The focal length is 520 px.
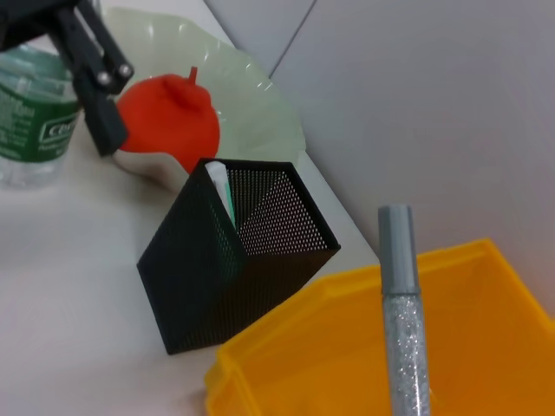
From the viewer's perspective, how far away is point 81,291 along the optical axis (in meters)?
0.332

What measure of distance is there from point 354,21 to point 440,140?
0.492 ft

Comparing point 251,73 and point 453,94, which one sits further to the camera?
point 251,73

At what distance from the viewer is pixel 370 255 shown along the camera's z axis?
0.516m

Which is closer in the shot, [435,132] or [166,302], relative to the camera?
[166,302]

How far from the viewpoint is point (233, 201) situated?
345 mm

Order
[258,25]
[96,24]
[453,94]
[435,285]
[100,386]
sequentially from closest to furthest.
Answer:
1. [96,24]
2. [100,386]
3. [435,285]
4. [453,94]
5. [258,25]

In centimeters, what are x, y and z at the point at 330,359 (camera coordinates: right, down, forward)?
(3.5, 11.2, 39.3)

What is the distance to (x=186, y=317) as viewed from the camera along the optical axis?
31.7 cm

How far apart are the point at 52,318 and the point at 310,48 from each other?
374 mm

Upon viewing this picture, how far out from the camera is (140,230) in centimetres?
38.8

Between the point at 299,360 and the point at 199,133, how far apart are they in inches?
7.34

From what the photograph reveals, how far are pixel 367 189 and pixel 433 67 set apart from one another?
5.06 inches

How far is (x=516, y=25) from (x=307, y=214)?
224 mm

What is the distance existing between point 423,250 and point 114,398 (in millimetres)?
295

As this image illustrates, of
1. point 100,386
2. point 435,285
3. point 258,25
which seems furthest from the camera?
point 258,25

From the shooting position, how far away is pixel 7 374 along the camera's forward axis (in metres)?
0.278

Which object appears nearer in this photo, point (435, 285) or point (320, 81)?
point (435, 285)

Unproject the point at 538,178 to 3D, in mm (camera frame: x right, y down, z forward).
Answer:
(191, -23, 397)

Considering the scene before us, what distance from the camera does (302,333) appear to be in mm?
300

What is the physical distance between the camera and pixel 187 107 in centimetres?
41.1

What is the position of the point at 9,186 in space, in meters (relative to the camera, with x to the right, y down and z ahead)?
(-0.184, -0.015, 0.356)

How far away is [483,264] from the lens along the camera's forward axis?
388mm
